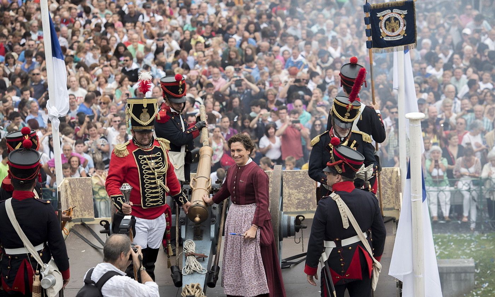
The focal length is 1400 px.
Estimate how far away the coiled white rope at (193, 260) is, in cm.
1374.2
